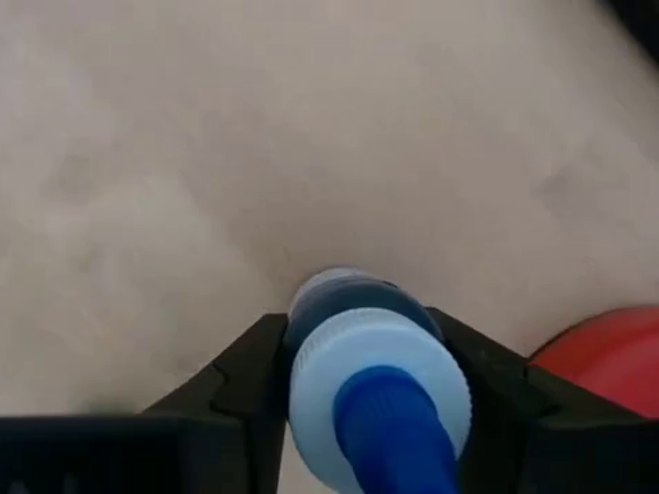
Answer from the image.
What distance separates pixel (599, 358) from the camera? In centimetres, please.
14.8 cm
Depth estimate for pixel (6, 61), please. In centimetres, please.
15.5 cm
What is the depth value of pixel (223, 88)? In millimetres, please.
165 mm
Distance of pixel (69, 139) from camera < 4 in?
no
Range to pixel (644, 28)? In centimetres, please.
16.7 cm
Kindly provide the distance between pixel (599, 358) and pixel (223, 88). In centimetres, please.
16.1 cm
